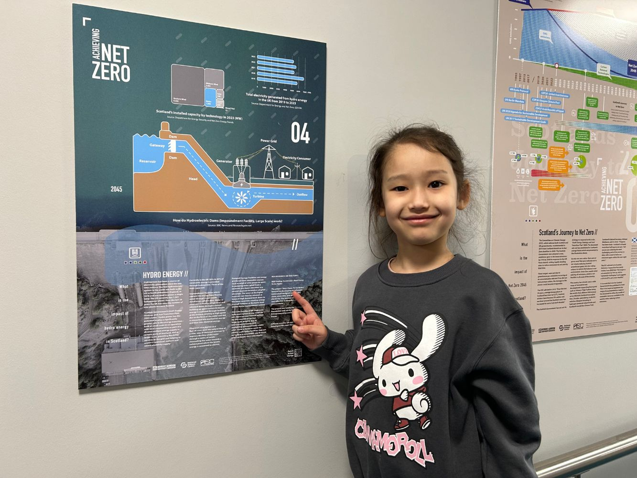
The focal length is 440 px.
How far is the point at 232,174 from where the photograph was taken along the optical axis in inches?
30.7

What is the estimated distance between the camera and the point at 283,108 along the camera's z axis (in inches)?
31.9

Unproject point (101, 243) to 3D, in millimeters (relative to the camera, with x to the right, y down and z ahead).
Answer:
(-352, 7, 708)

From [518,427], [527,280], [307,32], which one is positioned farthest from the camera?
[527,280]

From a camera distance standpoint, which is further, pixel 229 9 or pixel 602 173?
pixel 602 173

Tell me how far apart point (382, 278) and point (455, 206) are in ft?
0.62

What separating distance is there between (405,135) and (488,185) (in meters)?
0.30

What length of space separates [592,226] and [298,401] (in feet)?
2.71

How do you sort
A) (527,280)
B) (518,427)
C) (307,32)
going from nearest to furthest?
(518,427)
(307,32)
(527,280)

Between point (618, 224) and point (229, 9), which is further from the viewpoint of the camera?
point (618, 224)

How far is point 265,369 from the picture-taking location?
83cm

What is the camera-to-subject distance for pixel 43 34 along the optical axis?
67cm

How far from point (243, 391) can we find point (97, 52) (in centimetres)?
63

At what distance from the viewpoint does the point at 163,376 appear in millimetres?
752

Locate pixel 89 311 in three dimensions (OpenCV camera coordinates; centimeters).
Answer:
(-37, 12, 71)

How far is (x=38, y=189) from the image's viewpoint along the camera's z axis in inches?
26.6

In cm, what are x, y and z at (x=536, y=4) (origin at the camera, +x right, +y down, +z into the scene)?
(50, -53, 99)

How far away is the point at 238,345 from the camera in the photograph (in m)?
0.80

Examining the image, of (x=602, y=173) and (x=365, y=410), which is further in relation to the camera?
(x=602, y=173)

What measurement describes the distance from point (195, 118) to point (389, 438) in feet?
2.08

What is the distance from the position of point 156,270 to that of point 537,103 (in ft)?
2.94

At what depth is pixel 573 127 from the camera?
3.43 ft

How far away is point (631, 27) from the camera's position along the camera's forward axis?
1.12 m
